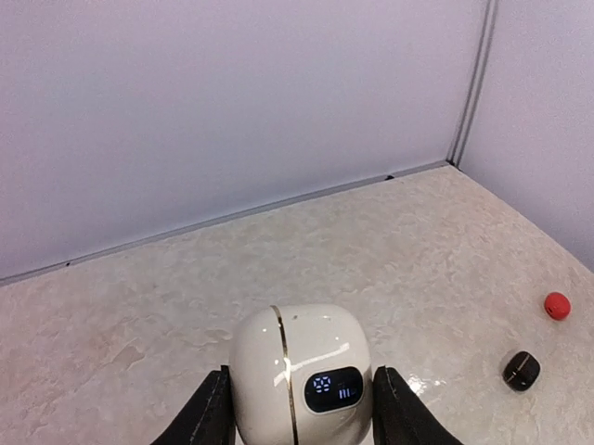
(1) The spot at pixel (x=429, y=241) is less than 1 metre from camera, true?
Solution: yes
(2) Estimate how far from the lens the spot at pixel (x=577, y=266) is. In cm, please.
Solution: about 48.4 centimetres
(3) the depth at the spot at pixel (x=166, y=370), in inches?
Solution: about 12.7 inches
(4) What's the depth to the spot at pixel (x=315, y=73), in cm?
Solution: about 50.1 centimetres
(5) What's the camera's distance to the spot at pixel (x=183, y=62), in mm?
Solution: about 394 millimetres
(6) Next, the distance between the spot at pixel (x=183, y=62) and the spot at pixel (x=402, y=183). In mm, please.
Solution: about 489 millimetres
